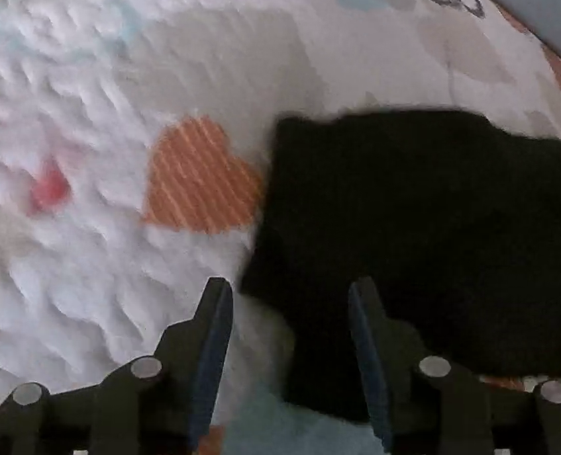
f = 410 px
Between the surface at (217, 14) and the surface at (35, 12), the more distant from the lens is the surface at (217, 14).
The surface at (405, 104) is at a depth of 9.7 inches.
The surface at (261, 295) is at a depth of 6.2 inches.
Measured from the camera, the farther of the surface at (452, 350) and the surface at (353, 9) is the surface at (353, 9).
